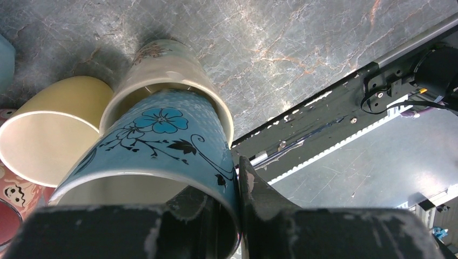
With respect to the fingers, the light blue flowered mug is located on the left.
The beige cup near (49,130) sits twenty centimetres from the gripper's fingertips.
